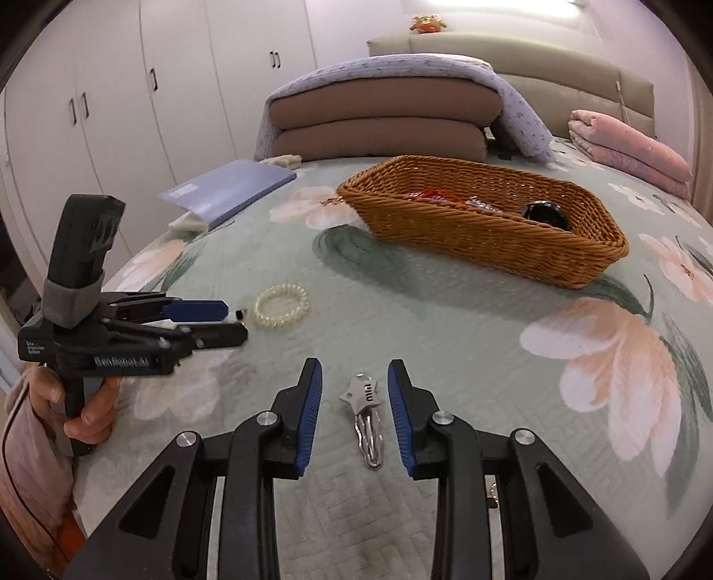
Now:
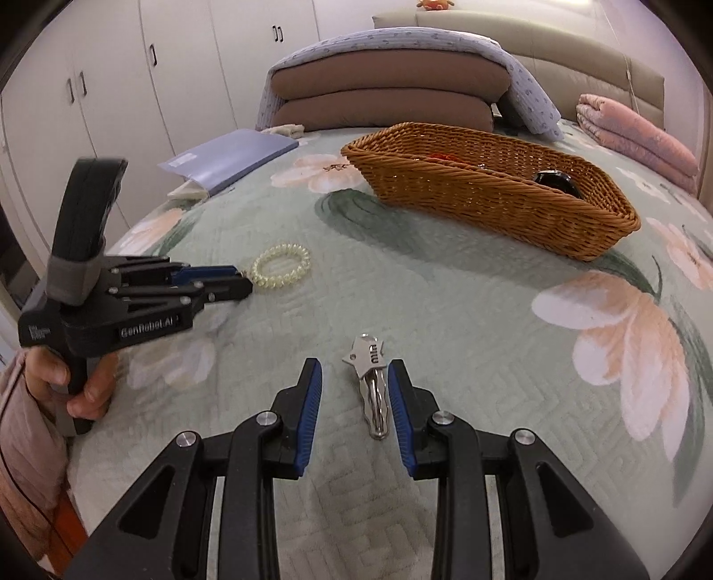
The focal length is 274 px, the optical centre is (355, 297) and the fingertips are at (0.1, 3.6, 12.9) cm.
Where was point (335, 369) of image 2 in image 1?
[333, 405]
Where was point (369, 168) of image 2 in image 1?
[363, 208]
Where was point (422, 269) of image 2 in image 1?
[415, 307]
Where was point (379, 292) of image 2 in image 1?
[374, 331]
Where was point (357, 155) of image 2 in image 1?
[351, 195]
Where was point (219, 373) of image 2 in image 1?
[224, 407]
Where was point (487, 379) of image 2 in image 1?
[474, 412]
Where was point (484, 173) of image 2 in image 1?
[474, 212]
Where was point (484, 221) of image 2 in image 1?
[475, 256]
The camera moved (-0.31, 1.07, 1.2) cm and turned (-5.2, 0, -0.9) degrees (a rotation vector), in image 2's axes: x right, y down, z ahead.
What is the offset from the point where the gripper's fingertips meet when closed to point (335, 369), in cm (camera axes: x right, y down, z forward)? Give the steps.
In image 1: (333, 405)
Lens distortion: small
Without the rotation = (333, 405) rotated by (5.2, 0, 0.9) degrees = (332, 377)
Disparity in y = 377 - 369 = 8 px, too small to triangulate
Estimated depth: about 15.2 cm
Right of the camera = (x - centre x) * depth / focal length = (335 - 355) * 15.2 / 274 = -1.1 cm
Down from the camera = (y - centre y) * depth / focal length = (369 - 297) * 15.2 / 274 = 4.0 cm
Offset = (right, down, depth) - fingertips = (-1.1, 4.0, 15.2) - (0.1, 3.6, 12.9) = (-1.2, 0.4, 2.3) cm
If I closed now, would that point be between the fingertips? no
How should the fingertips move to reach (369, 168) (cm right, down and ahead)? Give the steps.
In image 1: (363, 208)
Lens distortion: too large to triangulate
Estimated depth: about 23.4 cm
Right of the camera: about 1.3 cm
Down from the camera: about -11.9 cm
Offset = (right, down, depth) - fingertips = (1.3, -11.9, 23.4) - (0.1, 3.6, 12.9) = (1.2, -15.5, 10.5) cm
If I closed now, would that point be between the fingertips? no
